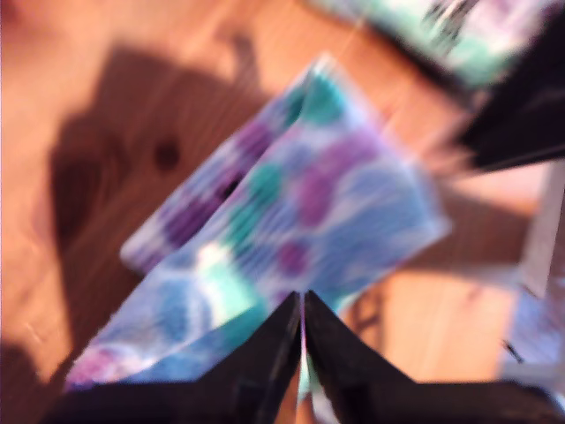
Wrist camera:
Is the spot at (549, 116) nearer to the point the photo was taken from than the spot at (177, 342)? yes
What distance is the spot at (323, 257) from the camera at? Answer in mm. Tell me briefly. Depth: 165 millimeters.
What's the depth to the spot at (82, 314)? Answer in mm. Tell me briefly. 145 millimeters from the camera.
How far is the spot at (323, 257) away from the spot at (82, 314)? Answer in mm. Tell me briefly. Roughly 93 millimeters in a straight line.
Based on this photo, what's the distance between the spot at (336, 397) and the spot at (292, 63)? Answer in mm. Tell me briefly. Approximately 179 millimeters.
